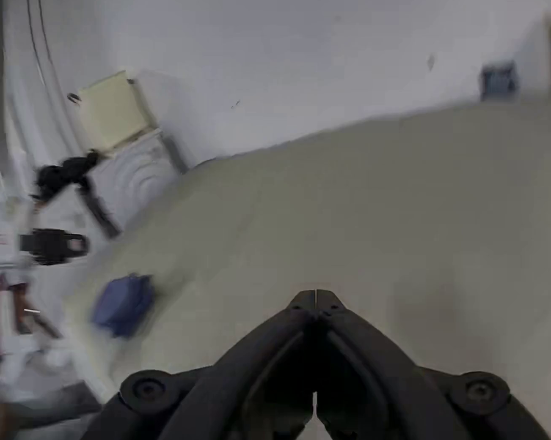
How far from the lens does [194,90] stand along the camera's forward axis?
3.062ft

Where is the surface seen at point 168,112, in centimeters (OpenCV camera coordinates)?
(-56.0, -51.5, 107.1)

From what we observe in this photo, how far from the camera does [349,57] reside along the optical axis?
0.631 m

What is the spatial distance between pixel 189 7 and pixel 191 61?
246 mm

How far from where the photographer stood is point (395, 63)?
58.6cm

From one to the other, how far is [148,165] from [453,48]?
1536 mm

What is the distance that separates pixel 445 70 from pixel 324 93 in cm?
43.0

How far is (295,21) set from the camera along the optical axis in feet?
2.014

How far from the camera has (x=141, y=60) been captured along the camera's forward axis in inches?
37.56

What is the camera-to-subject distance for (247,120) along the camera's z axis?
0.913 m

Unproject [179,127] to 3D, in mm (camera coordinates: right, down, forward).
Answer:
(-498, -441, 1098)

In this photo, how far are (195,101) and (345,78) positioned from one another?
2.179 ft

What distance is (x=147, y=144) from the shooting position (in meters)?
1.244

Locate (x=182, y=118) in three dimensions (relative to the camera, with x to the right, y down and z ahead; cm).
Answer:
(-46.6, -47.0, 105.2)

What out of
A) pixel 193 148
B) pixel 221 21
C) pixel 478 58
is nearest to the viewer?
pixel 478 58

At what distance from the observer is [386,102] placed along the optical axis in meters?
0.677

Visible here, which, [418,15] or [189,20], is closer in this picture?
[418,15]

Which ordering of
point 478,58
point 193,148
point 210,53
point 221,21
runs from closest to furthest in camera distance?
point 478,58 → point 221,21 → point 210,53 → point 193,148

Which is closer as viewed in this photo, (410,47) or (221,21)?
(410,47)

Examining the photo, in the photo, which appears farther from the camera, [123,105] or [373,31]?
[123,105]

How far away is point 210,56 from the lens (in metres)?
0.805

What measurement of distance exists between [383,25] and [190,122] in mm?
913

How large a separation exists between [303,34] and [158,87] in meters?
0.790
